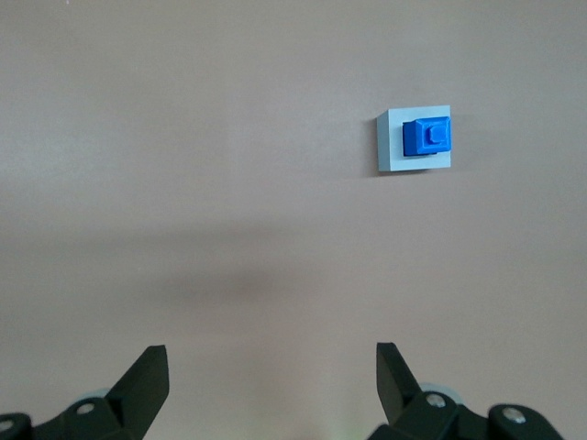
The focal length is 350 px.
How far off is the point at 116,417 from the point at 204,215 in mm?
523

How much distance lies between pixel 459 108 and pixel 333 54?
0.226 metres

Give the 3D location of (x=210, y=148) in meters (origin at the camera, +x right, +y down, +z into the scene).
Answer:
(-0.147, -0.121, 0.594)

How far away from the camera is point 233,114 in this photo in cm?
58.7

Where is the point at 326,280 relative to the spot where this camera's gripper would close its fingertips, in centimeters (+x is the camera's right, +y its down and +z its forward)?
(5.9, 5.3, 46.5)

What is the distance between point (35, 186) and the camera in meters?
0.604

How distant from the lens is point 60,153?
596mm

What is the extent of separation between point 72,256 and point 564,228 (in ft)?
2.820

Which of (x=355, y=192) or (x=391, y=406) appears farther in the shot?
(x=355, y=192)

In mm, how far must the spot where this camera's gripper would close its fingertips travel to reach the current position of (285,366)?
530

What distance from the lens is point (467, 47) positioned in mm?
570

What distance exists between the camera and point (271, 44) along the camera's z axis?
1.877 feet

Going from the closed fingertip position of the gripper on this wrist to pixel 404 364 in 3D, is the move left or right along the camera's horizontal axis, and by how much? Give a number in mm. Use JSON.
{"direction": "right", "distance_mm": 44}

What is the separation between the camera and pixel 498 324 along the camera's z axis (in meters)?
0.627

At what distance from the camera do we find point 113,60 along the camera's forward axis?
57.7 centimetres

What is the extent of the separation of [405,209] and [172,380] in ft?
1.712

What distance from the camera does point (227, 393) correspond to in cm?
64.8

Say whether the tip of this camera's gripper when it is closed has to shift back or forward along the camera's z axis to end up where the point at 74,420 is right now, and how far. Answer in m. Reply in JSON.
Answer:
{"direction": "back", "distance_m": 0.063}

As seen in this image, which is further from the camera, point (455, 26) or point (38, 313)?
point (38, 313)

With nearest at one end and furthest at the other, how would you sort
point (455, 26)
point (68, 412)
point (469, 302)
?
point (68, 412)
point (455, 26)
point (469, 302)

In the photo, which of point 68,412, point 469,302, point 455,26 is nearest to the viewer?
point 68,412

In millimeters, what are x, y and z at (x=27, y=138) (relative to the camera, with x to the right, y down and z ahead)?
(-458, -139, 594)

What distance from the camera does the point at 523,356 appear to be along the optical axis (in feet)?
2.079

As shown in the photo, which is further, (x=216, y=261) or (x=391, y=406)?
(x=216, y=261)

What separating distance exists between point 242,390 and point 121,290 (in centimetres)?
28.5

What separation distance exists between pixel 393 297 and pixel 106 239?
51.4 centimetres

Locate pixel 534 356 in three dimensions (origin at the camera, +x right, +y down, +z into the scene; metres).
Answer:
(0.429, 0.246, 0.634)
